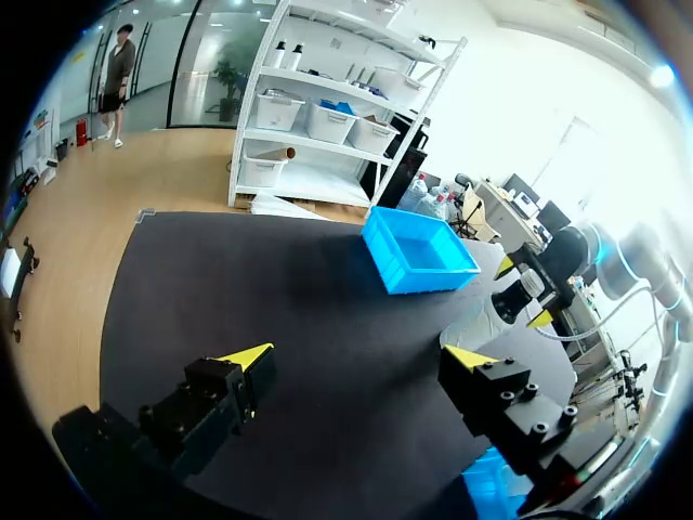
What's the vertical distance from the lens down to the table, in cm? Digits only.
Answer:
27.6
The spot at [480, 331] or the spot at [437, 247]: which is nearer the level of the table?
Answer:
spot at [437, 247]
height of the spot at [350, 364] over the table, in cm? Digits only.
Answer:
0.0
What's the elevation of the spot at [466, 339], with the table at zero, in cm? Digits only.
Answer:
5.8
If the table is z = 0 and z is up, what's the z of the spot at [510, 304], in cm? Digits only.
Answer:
14.9
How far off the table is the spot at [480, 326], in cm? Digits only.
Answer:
9.4
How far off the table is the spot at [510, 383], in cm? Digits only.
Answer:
23.7
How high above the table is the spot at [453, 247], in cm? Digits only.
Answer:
5.4
